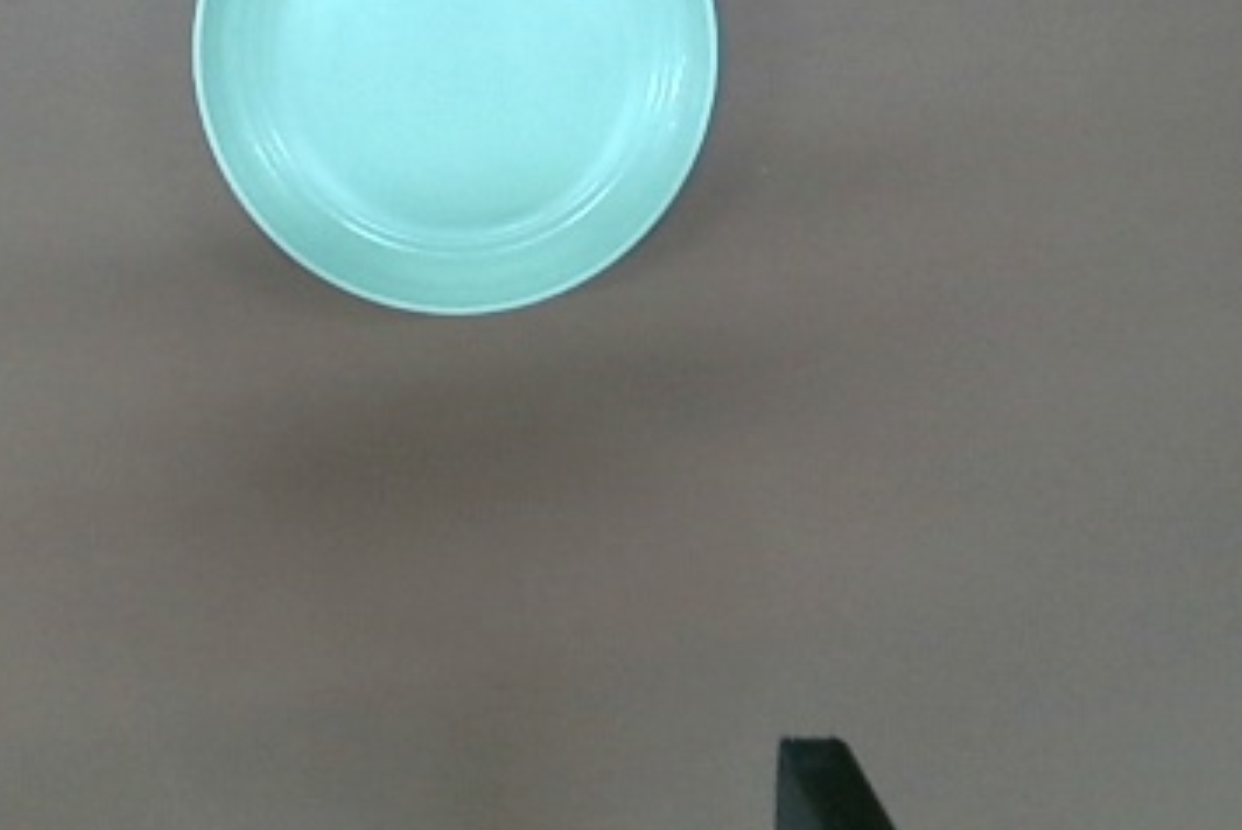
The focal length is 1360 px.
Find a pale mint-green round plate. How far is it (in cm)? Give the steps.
Pixel: (460, 36)
Endpoints: (194, 52), (715, 52)
Span in pixels = 715 - 194 = 521 px
Physical span ≈ 19.6 cm
Depth = focal length × physical span / span in pixels = 1360 × 19.6 / 521 = 51.2 cm
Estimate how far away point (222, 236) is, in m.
0.550
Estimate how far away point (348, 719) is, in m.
0.604
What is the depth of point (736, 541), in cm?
58.5
